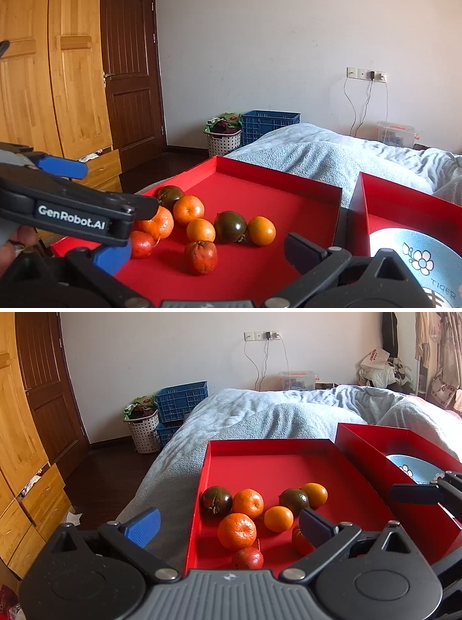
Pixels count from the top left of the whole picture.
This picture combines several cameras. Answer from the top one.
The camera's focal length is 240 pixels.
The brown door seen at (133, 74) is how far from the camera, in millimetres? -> Depth: 2225 mm.
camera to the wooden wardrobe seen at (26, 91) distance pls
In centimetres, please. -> Around 96.1 cm.
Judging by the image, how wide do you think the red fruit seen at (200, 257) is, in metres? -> About 0.028 m across.
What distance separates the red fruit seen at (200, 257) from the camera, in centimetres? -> It's roughly 22.2 cm from the lens.
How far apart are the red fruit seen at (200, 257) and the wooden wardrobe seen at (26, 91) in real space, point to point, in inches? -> Somewhere around 52.8 in.
